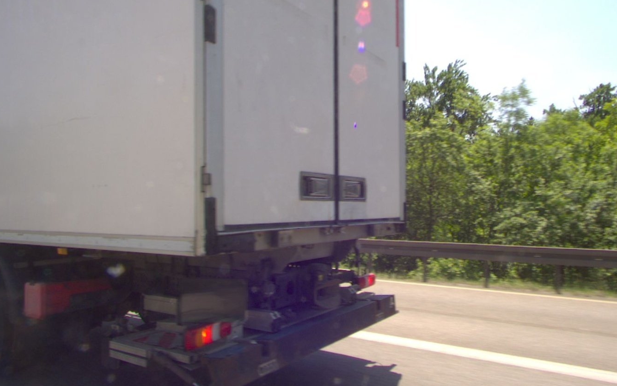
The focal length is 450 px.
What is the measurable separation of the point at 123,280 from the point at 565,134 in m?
21.6

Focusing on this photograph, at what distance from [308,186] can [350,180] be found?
0.49 meters

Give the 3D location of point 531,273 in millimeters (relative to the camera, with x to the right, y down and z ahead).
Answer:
(8245, 2856, 16163)

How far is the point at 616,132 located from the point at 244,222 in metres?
27.3

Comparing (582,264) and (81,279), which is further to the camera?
(582,264)

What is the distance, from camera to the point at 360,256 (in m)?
3.82

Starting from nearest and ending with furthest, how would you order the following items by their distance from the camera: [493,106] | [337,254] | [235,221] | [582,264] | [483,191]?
[235,221] → [337,254] → [582,264] → [483,191] → [493,106]

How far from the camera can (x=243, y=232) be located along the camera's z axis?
231cm

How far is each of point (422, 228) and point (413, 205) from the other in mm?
292

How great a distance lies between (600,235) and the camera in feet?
50.4

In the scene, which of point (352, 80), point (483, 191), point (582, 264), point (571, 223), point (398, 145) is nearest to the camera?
point (352, 80)

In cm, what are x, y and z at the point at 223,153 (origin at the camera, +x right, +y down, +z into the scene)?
(-44, -20, 243)

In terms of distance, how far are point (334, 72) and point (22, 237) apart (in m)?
2.78

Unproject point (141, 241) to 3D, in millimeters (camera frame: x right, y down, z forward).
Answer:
(-981, 276, 2759)

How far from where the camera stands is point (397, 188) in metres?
3.93

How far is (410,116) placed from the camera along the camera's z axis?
4.15m

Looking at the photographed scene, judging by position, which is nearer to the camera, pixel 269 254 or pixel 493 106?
pixel 269 254

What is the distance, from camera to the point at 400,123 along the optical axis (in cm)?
401

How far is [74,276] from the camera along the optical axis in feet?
13.1

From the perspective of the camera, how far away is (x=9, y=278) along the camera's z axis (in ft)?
12.9

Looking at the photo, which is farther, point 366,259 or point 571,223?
point 571,223

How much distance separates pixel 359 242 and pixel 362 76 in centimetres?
122

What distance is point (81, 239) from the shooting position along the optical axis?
3274 millimetres
